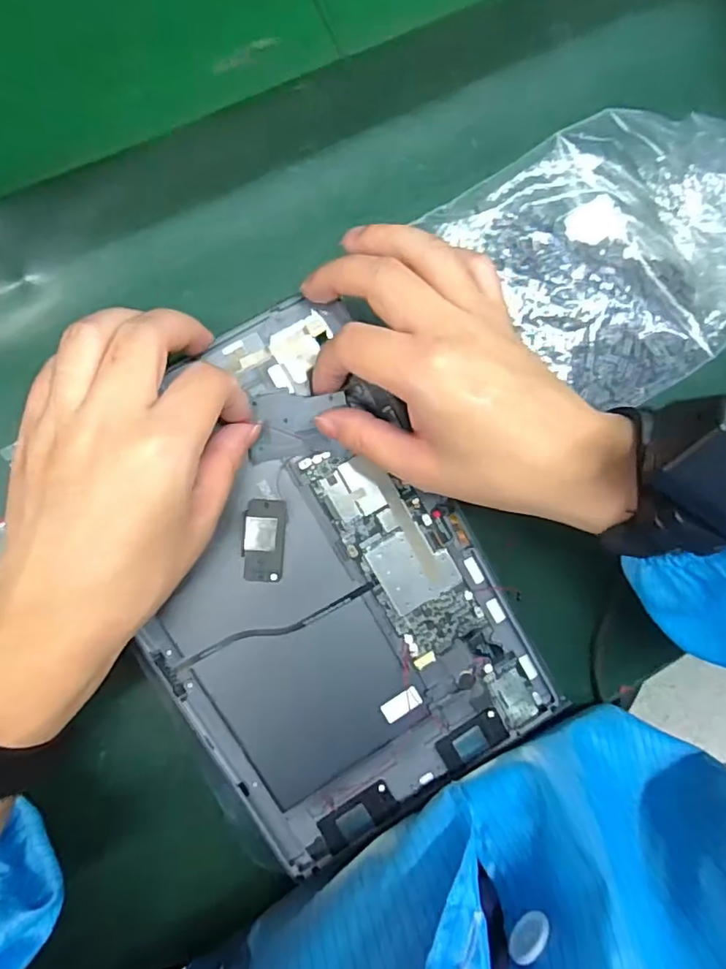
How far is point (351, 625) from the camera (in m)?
0.278
